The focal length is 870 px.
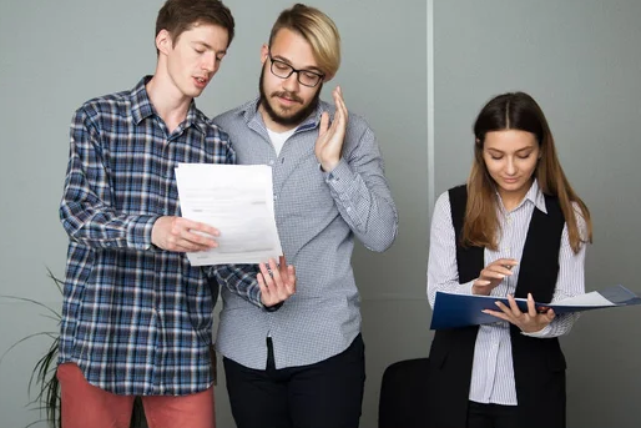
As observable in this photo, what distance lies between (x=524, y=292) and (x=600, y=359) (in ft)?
6.28

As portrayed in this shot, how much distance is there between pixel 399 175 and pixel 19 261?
1898mm

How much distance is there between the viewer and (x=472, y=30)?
4.20m

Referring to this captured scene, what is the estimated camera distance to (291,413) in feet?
8.43

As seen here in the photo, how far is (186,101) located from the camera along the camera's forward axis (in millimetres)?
2503

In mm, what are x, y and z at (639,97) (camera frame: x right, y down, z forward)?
(1550, -564, 4239)

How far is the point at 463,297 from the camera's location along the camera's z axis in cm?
220

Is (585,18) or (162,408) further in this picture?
(585,18)

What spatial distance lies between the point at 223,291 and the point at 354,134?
637mm

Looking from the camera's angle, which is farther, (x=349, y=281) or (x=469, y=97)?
(x=469, y=97)

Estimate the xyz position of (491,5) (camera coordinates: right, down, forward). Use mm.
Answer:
(828, -1006, 4201)

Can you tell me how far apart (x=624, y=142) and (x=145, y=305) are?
9.09 ft

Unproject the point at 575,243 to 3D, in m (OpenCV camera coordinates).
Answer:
(0.74, 0.09, 2.52)

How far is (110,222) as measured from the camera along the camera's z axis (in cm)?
223

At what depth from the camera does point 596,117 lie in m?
4.23

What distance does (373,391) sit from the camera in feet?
13.9

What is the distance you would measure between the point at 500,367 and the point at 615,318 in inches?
77.8

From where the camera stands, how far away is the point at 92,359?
2298 millimetres

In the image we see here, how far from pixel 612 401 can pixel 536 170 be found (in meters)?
2.06

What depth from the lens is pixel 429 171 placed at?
421 cm
